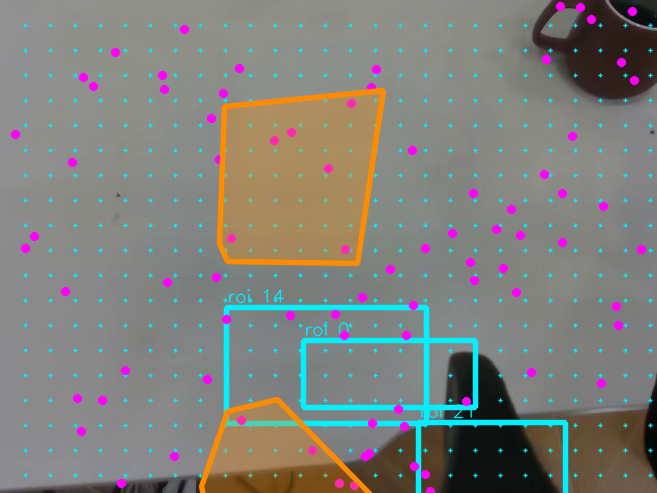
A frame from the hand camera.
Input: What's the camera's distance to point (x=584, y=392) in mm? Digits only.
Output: 472
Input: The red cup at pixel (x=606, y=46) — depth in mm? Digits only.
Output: 542
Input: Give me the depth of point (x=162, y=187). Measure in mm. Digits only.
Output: 542
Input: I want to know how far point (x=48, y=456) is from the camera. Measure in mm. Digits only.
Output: 450
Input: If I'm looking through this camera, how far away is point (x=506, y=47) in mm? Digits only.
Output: 611
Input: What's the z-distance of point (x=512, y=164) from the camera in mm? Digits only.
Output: 556
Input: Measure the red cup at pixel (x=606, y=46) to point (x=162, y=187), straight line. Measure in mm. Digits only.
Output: 398
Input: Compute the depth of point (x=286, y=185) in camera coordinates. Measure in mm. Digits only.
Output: 545
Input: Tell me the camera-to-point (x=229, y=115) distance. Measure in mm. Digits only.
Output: 574
